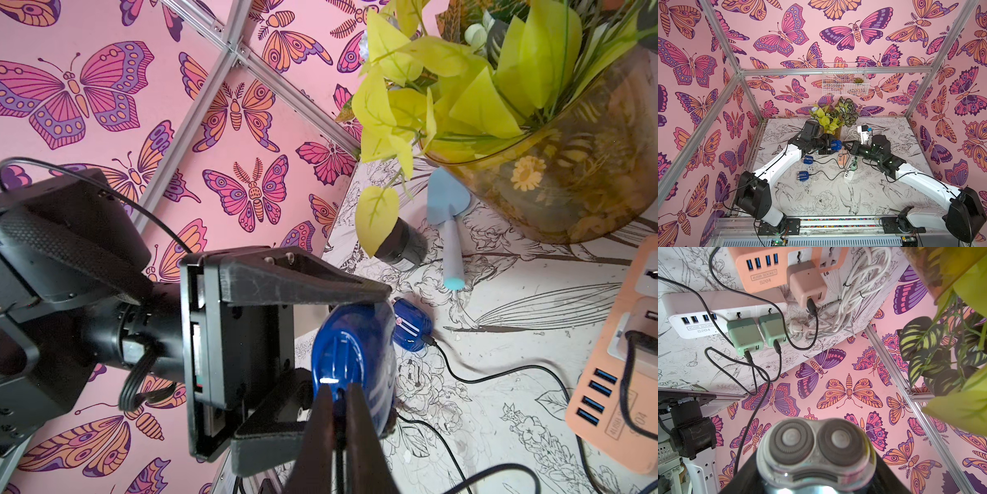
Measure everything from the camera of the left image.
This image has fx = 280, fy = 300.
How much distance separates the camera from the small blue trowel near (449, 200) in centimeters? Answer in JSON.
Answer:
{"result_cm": 42.4}
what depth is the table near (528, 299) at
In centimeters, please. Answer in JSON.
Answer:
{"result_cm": 29.2}
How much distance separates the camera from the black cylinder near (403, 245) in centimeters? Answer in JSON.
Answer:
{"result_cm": 41.1}
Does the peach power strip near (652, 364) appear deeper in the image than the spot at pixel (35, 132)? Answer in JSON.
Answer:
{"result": false}
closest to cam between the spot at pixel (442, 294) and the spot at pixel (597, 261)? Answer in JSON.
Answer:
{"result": "spot at pixel (597, 261)"}
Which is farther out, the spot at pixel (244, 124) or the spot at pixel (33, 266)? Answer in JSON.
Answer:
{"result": "spot at pixel (244, 124)"}
